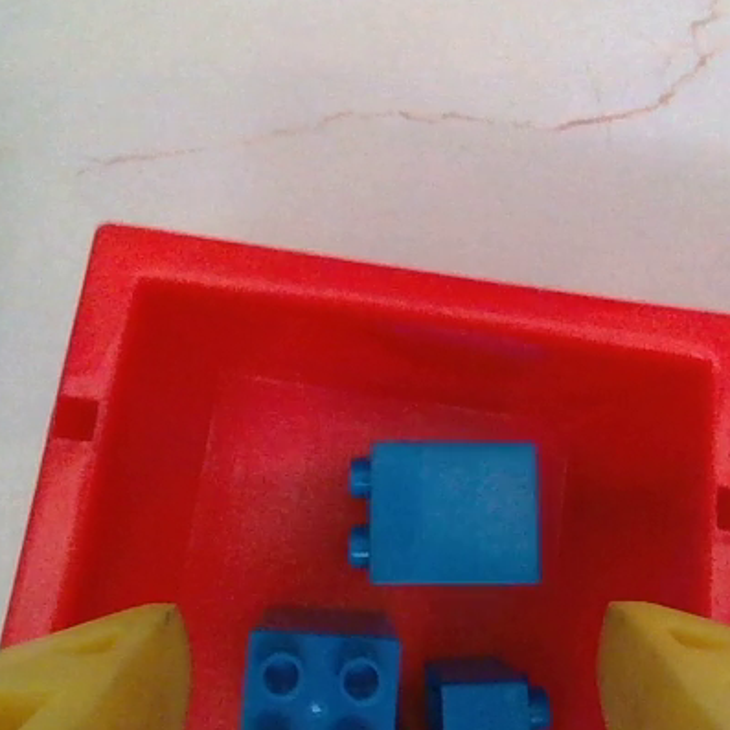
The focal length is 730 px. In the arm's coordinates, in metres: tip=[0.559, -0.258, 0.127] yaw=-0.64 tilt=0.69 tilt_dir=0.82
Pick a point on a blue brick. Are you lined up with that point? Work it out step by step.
Blue brick: at (484, 708)
Where the gripper would land if it went straight down: (360, 596)
Gap right in the image ≈ 0.025 m
Gap up in the image ≈ -0.021 m
Image right, in the arm's axes = (cos(yaw), sin(yaw)) = (cos(-0.64), sin(-0.64)) = (0.802, -0.597)
Image up, in the arm's axes = (-sin(yaw), cos(yaw)) = (0.597, 0.802)
Move = gap right * image right + gap up * image up = 0.025 * (0.802, -0.597) + (-0.021) * (0.597, 0.802) = (0.008, -0.032) m
Target = tip + move = (0.559, -0.258) + (0.008, -0.032) = (0.567, -0.290) m
Length of the move = sqrt(0.008^2 + (-0.032)^2) = 0.033 m
Lined up (within 0.02 m)? 0.033 >= 0.02, so no
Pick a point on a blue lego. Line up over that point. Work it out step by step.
Blue lego: at (451, 506)
Where the gripper would land if it went straight down: (360, 596)
Gap right in the image ≈ 0.018 m
Gap up in the image ≈ 0.021 m
Image right, in the arm's axes = (cos(yaw), sin(yaw)) = (cos(-0.64), sin(-0.64)) = (0.802, -0.597)
Image up, in the arm's axes = (-sin(yaw), cos(yaw)) = (0.597, 0.802)
Move = gap right * image right + gap up * image up = 0.018 * (0.802, -0.597) + 0.021 * (0.597, 0.802) = (0.027, 0.006) m
Target = tip + move = (0.559, -0.258) + (0.027, 0.006) = (0.586, -0.252) m
Length of the move = sqrt(0.027^2 + 0.006^2) = 0.028 m
Lined up already (within 0.02 m)? 0.028 >= 0.02, so no
